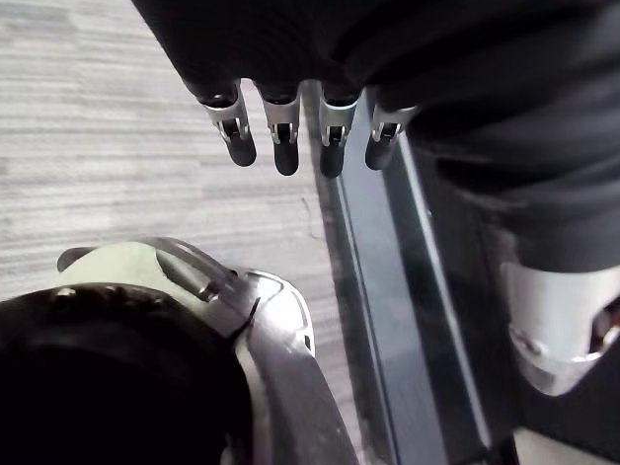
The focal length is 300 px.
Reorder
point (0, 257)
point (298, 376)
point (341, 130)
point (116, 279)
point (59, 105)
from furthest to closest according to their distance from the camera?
point (59, 105), point (0, 257), point (116, 279), point (298, 376), point (341, 130)

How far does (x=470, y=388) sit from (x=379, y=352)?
208mm

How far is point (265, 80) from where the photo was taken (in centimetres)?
8.8

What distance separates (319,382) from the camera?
7.50 inches

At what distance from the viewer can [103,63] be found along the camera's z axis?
60.7 centimetres

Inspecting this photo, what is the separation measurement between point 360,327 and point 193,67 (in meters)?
0.539

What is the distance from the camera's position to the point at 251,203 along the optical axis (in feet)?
2.112

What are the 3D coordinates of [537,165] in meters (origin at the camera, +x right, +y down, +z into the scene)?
(0.048, -0.014, 0.062)

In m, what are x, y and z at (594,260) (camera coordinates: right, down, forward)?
(0.069, 0.007, 0.070)

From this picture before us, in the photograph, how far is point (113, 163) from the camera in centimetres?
57.8

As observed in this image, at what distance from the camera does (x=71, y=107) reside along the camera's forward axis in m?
0.575

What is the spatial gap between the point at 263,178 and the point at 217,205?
0.115m

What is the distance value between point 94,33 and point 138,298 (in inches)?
27.31

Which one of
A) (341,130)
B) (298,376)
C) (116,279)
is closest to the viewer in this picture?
(341,130)

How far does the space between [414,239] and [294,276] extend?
25.8 centimetres

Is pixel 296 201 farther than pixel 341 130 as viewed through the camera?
Yes

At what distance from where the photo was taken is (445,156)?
77 mm

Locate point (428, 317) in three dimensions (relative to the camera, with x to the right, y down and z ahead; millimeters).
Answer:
(227, 162, 558)

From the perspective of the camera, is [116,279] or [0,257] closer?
[116,279]

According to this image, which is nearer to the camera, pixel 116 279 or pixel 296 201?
pixel 116 279

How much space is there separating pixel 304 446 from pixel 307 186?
0.599 m

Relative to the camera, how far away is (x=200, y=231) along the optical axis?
60.2cm

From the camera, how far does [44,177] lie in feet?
1.770
